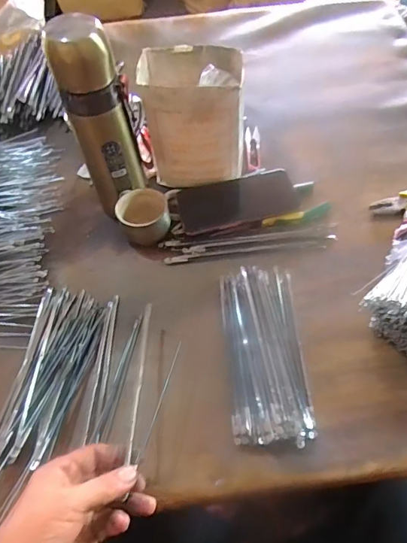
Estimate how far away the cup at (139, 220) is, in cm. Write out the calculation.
Endpoints: (145, 187), (145, 246)
Physical span: about 7.5 cm
Span in pixels = 246 - 187 = 59 px
Focal length: about 430 px
Depth = focal length * physical span / span in pixels = 430 * 7.5 / 59 = 54.7 cm
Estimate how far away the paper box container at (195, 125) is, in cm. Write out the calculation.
Endpoints: (189, 45), (189, 187)
Physical span: about 18.7 cm
Span in pixels = 187 - 45 = 142 px
Depth = focal length * physical span / span in pixels = 430 * 18.7 / 142 = 56.6 cm
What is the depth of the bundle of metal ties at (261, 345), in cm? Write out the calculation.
Endpoints: (255, 266), (271, 446)
Physical span: about 19.1 cm
Span in pixels = sqrt((271 - 255)^2 + (446 - 266)^2) = 181 px
Depth = focal length * physical span / span in pixels = 430 * 19.1 / 181 = 45.4 cm
